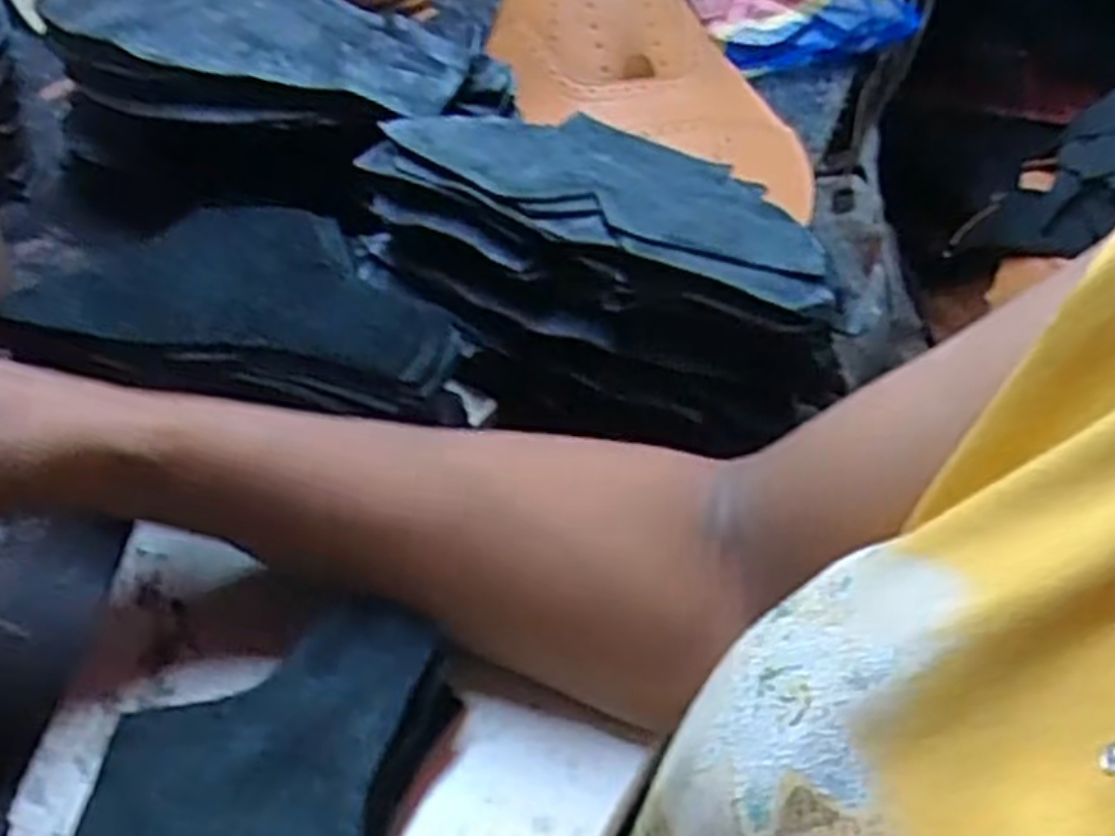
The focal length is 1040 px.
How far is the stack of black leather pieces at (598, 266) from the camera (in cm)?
46.0
